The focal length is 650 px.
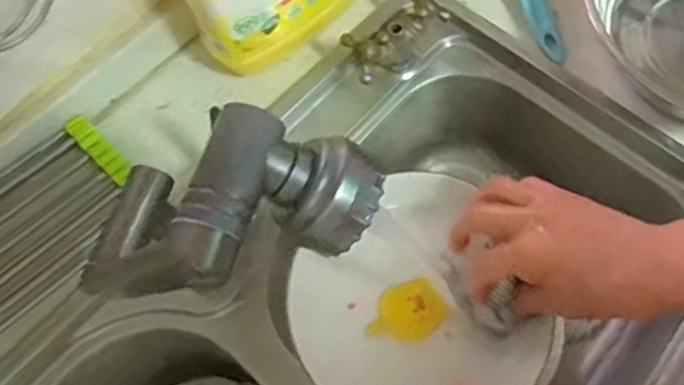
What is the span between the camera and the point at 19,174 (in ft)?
1.970

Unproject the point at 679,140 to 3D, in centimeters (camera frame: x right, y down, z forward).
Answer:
(28.6, -4.3, 51.3)

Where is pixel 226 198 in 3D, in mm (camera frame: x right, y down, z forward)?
(-40, 1, 243)

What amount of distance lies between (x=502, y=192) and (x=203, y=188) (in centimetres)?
21.9

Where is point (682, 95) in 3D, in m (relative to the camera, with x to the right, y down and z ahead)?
(0.311, -0.088, 0.547)

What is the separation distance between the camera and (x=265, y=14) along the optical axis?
1.706 ft

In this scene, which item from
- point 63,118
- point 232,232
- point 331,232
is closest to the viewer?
point 232,232

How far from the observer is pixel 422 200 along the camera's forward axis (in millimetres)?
460

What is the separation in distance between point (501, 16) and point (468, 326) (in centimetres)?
31.4

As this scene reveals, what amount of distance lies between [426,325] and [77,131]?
1.091ft

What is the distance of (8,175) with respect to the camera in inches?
23.25

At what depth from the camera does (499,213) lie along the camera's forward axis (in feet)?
1.318

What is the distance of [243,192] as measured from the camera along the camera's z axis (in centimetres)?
24.8

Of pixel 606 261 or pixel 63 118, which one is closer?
pixel 606 261

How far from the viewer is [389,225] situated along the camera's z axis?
1.514 ft

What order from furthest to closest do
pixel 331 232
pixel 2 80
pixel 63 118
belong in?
pixel 63 118
pixel 2 80
pixel 331 232

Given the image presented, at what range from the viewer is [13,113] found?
21.44 inches

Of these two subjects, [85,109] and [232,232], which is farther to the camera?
[85,109]

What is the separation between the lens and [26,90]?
0.538 m

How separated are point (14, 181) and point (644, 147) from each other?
1.779 feet

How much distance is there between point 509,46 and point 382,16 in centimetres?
12.4

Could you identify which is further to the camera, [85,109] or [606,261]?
[85,109]

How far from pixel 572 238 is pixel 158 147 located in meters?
0.362
